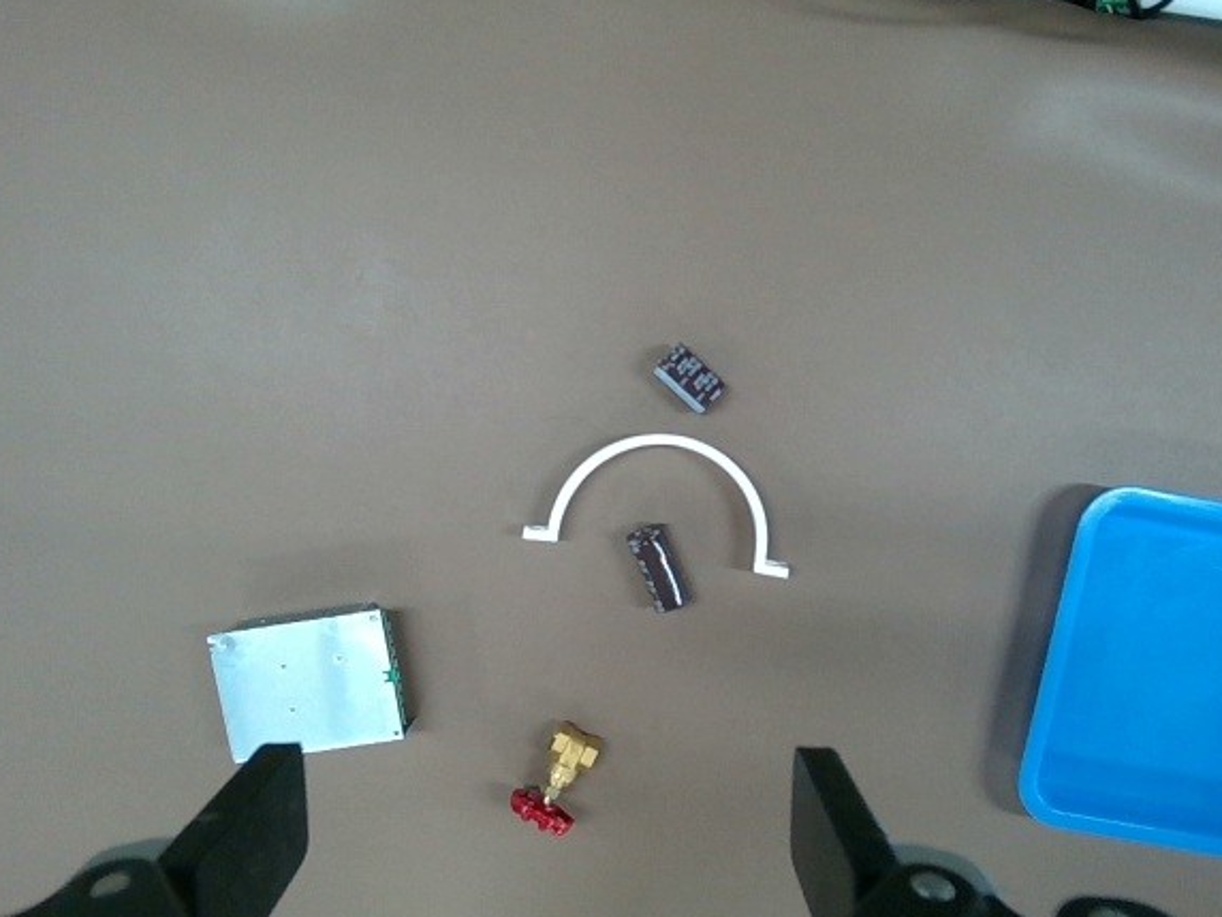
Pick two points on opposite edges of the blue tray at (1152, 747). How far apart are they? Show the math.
True span: about 26.0 cm
Edge pixels: (1144, 840), (1203, 501)
Apparent span = sqrt((1203 - 1144)^2 + (840 - 501)^2) = 344 px
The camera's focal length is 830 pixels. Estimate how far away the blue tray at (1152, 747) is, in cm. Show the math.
Depth = focal length * true span / apparent span = 830 * 26.0 / 344 = 62.7 cm
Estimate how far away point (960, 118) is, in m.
0.61
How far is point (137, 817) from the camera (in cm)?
64.8
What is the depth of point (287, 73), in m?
0.60
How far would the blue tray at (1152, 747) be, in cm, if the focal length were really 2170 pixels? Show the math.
Depth = focal length * true span / apparent span = 2170 * 26.0 / 344 = 164.0 cm
